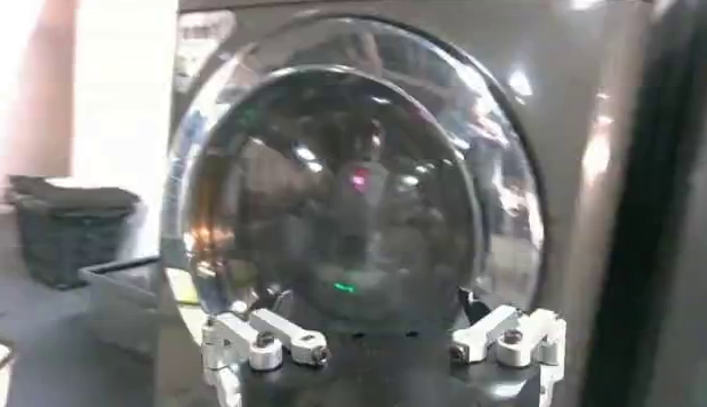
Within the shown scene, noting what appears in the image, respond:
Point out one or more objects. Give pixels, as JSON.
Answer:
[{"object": "door", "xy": [346, 185]}]

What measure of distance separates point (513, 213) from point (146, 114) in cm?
180.5

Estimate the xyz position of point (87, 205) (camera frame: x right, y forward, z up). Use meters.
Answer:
(-1.165, 1.631, -0.008)

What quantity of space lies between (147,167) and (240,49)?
146.7 cm

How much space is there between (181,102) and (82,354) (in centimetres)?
109.9

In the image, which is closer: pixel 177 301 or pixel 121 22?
pixel 177 301

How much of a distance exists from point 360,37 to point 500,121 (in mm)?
193

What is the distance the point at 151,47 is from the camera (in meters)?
1.709

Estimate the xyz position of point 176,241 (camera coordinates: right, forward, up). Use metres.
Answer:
(-0.260, 0.549, -0.056)

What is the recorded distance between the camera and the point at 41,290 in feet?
5.437

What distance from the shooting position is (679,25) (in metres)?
0.391

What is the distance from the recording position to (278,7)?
507 mm

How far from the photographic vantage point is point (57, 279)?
1.636 m

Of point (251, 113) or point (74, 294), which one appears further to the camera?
point (74, 294)

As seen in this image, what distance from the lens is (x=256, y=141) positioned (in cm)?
54.5

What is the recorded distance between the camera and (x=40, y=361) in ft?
3.798

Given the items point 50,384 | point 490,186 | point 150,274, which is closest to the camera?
point 490,186

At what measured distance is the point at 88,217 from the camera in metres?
1.646
